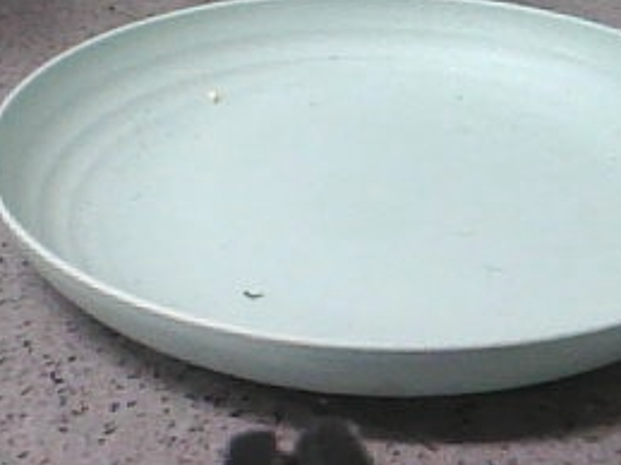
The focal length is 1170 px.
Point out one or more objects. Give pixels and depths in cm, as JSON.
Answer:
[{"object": "pale green plate", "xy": [389, 183], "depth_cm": 32.1}]

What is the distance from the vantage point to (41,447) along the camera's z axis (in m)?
0.23

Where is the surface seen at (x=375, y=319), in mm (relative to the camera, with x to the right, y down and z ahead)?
(15, 20, 267)

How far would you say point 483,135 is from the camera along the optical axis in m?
0.34

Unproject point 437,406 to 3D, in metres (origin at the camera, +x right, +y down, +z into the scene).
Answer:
(0.026, 0.036, 0.245)

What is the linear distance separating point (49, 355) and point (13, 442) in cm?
2.8

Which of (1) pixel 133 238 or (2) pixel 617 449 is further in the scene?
(1) pixel 133 238

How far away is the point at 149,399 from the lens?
247 millimetres

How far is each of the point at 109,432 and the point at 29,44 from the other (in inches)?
8.66

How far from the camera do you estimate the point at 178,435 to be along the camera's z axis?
237 millimetres

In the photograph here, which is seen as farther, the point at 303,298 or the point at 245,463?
the point at 303,298

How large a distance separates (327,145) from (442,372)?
0.13 metres

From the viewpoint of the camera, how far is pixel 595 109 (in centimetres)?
34.8

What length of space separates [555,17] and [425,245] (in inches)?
4.39

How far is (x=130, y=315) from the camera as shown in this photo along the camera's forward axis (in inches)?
9.18

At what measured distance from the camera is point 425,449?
23.4 cm

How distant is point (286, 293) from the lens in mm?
276

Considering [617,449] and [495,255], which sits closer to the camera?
[617,449]
